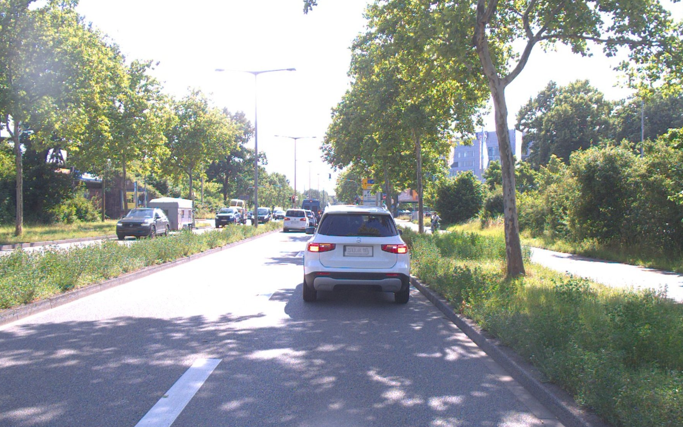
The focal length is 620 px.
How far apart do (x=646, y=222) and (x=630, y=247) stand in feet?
5.17

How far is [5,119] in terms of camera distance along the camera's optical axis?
27093mm

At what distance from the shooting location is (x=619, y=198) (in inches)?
941

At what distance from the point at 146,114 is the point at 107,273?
29.3m

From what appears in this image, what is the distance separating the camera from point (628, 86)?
14507 mm

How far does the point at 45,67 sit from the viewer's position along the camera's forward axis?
1091 inches

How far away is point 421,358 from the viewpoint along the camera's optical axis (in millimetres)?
6605

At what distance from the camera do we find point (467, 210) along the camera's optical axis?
59887 mm

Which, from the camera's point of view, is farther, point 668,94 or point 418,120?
point 418,120

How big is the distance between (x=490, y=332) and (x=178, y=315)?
14.7 feet

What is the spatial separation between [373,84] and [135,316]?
21533 millimetres

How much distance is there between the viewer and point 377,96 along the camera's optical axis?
2663cm

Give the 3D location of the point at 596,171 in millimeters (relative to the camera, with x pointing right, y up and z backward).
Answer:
(9825, 1530, -23774)

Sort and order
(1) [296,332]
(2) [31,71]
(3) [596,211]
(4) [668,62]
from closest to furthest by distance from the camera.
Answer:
(1) [296,332]
(4) [668,62]
(3) [596,211]
(2) [31,71]

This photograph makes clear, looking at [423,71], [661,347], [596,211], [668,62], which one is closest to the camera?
[661,347]

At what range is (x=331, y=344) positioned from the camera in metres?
7.15

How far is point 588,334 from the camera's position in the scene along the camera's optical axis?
21.8ft

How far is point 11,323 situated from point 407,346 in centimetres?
520

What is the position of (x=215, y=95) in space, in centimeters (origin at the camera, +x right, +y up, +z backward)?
(-1251, 1116, -6181)

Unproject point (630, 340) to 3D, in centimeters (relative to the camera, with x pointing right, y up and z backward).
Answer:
(273, -114, -582)

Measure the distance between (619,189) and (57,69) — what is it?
23649 mm

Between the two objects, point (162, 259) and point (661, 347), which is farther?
point (162, 259)

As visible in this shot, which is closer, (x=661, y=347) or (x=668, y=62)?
(x=661, y=347)
